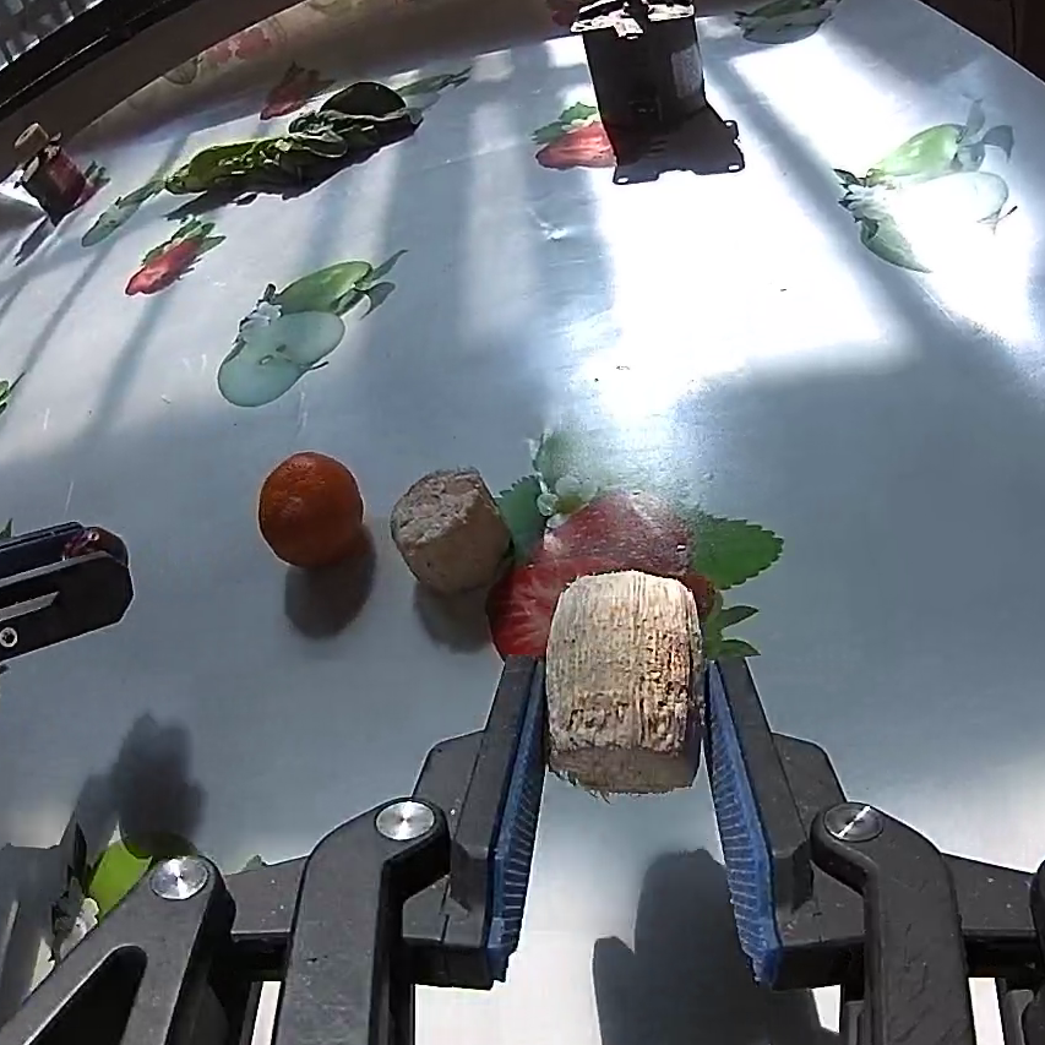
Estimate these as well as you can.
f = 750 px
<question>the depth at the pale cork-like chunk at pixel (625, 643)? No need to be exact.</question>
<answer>110 millimetres</answer>
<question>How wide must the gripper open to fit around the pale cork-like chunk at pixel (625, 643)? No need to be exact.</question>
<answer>23 millimetres</answer>
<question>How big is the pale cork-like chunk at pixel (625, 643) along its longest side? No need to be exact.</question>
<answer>35 millimetres</answer>
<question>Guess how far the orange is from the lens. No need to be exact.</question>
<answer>191 millimetres</answer>
